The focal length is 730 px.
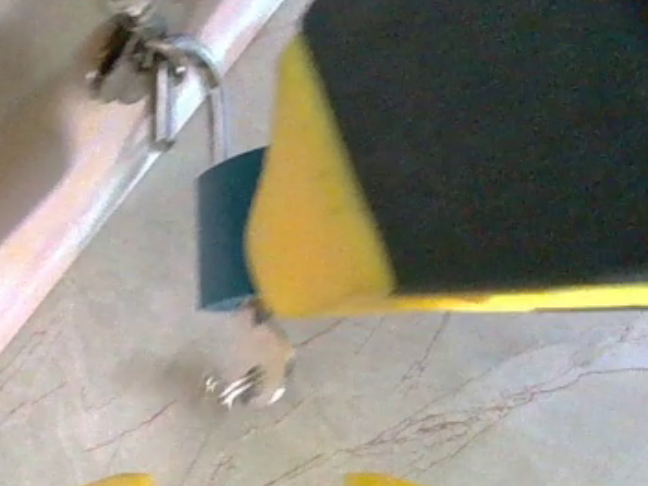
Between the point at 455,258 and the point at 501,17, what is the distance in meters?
0.024

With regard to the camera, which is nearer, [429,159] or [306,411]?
[429,159]

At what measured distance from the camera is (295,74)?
90mm

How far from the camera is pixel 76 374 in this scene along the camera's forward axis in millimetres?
144

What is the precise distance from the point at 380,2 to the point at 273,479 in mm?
99

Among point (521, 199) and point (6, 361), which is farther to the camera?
point (6, 361)

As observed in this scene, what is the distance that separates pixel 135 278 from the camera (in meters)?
0.157

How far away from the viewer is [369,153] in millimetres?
81

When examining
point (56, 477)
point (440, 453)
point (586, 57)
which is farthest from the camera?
point (440, 453)

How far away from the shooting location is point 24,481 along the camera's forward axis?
133mm

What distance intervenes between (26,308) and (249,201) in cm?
5.6

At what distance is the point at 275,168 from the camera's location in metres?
0.097

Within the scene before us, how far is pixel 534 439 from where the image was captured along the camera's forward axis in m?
0.163

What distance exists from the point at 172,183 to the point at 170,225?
1.2 centimetres

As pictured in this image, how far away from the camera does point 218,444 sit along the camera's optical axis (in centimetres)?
14.5

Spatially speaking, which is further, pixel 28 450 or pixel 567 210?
pixel 28 450

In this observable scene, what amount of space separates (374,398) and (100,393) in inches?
2.29

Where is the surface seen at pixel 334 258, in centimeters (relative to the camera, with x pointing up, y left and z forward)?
(-0.2, -0.1, 8.5)

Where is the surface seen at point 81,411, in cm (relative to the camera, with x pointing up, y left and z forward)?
(-3.4, 4.9, 14.1)

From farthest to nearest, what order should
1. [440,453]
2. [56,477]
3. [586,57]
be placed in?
[440,453], [56,477], [586,57]

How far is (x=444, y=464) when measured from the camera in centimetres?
15.5

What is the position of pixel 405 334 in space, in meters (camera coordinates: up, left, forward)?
(-0.021, -0.018, 0.167)
